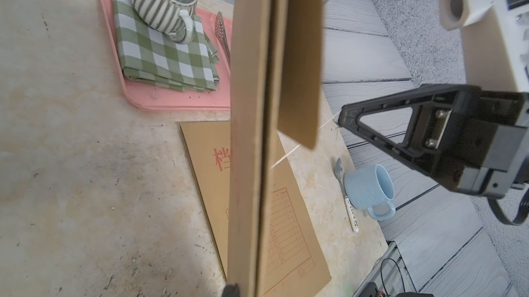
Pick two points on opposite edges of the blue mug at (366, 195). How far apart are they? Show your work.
Actual span ≈ 11.9 cm
Endpoints: (350, 201), (393, 187)
Apparent span = sqrt((393 - 350)^2 + (201 - 187)^2) = 45 px
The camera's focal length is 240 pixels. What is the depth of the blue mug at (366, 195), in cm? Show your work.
Distance = focal length * actual span / apparent span = 240 * 11.9 / 45 = 63.5 cm
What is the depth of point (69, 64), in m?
0.318
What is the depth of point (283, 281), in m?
0.415
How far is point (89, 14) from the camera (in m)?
0.359
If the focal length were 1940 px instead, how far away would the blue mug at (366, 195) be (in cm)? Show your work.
Distance = focal length * actual span / apparent span = 1940 * 11.9 / 45 = 513.0 cm
